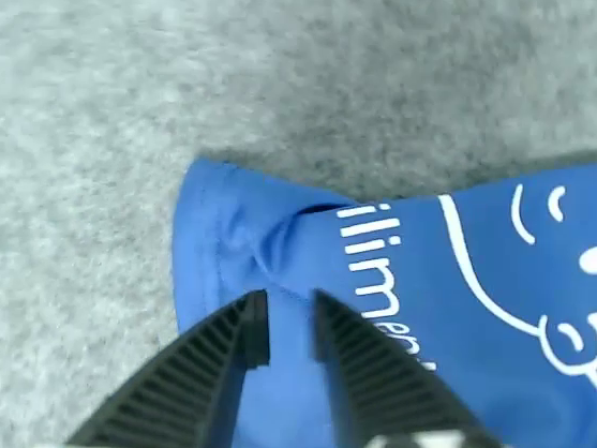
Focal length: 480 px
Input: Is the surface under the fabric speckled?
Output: Yes, it is.
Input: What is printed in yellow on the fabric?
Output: The print on the fabric is white, not yellow.
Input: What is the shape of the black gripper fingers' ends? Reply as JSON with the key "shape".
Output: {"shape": "tapered"}
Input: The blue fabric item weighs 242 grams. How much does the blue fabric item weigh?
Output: The blue fabric item weighs 242 grams.
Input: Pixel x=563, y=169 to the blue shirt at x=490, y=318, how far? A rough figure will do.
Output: I get 6 centimetres.
